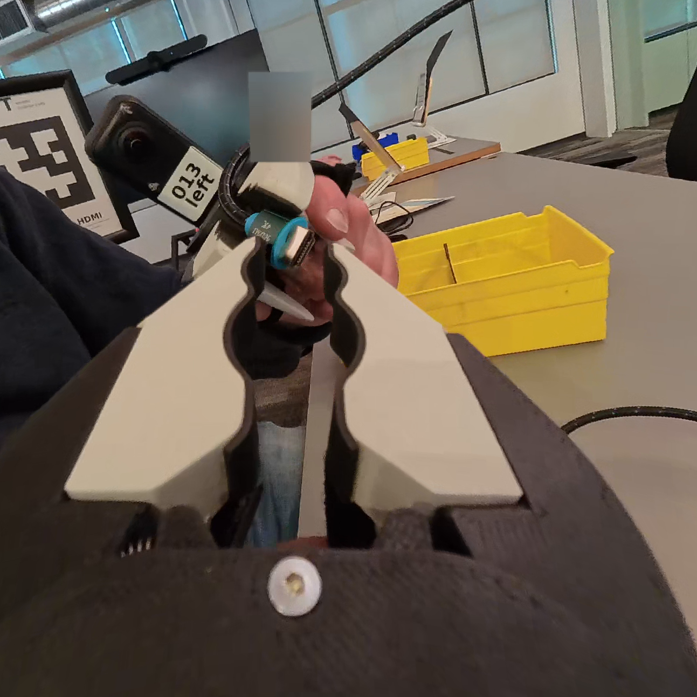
distance camera the spot at x=626, y=550
(Unit: inches)
That's 2.6 inches.
i need the depth for the spot at x=45, y=266
(Unit: inches)
Depth: 14.6 inches.
Is it the spot at x=513, y=130 or the spot at x=67, y=372 that's farther from the camera?
The spot at x=513, y=130 is further away.
Report the point-to-point distance between the spot at x=658, y=235 and the spot at x=45, y=266. (Unit: inches)
That's roughly 32.4 inches.
